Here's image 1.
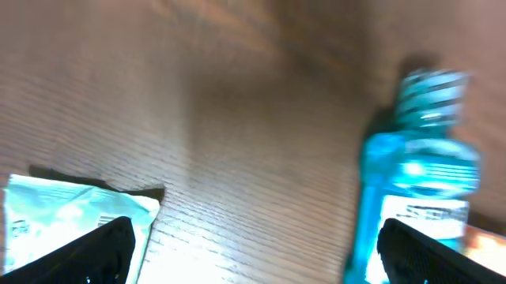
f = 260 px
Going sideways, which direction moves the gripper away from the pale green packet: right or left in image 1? Right
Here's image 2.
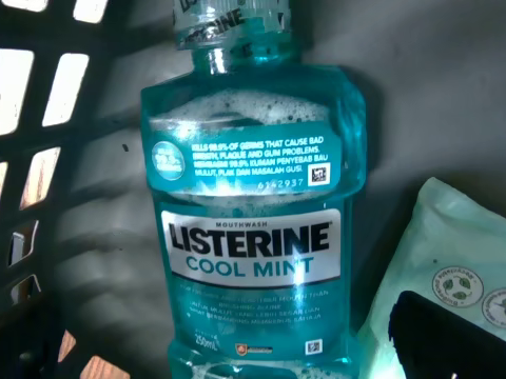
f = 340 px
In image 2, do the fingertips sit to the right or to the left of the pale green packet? Left
